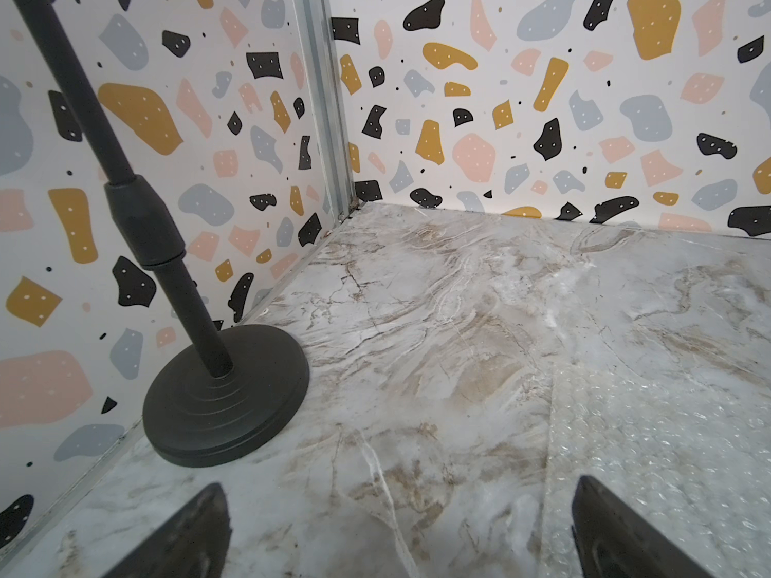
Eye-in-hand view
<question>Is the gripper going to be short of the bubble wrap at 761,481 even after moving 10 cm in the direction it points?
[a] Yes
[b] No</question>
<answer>[b]</answer>
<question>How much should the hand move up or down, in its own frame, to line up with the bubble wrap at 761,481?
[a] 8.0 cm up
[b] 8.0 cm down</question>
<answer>[b]</answer>
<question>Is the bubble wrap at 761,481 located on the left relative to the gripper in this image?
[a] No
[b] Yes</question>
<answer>[a]</answer>
